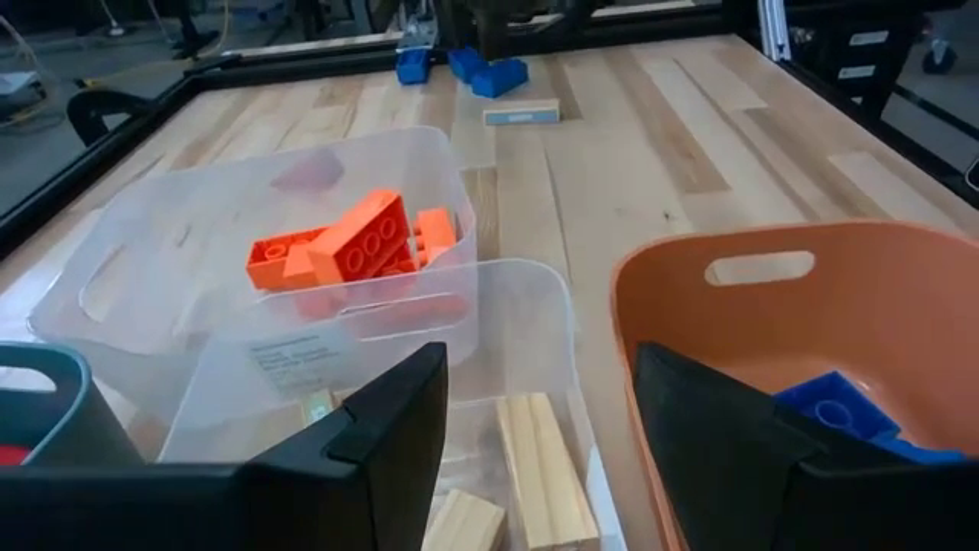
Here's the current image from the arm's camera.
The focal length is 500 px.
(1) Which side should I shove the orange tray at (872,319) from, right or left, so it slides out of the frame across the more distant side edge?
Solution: Right
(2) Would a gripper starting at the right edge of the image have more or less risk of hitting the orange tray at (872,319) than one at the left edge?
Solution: More
